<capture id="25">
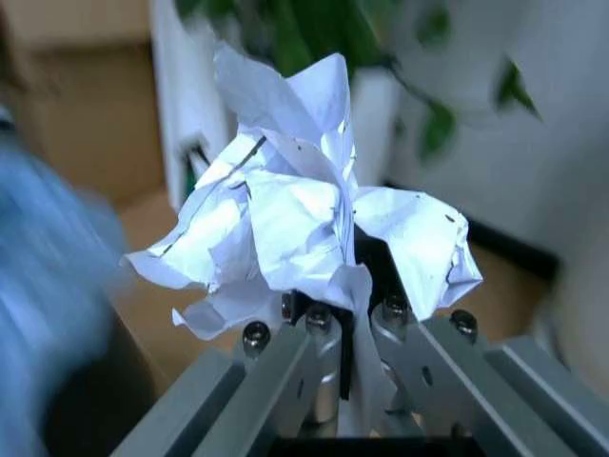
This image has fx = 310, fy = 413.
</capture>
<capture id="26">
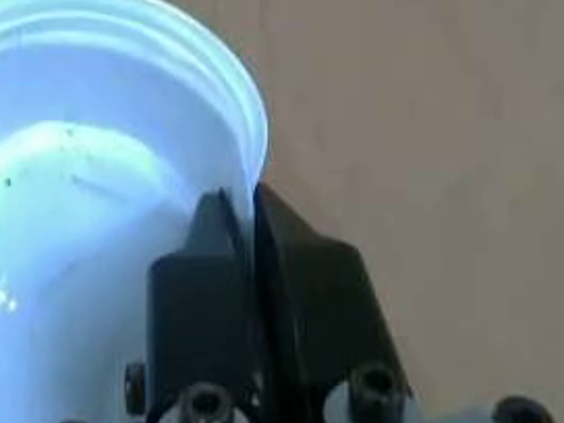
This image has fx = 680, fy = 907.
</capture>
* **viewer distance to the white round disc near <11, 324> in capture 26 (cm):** 14.3
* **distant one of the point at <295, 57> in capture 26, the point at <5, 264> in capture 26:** point at <295, 57> in capture 26
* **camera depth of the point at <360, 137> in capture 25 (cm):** 72.5
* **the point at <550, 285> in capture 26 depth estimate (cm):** 18.0
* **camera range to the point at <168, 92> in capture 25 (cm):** 89.7
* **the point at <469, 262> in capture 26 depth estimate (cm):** 17.8
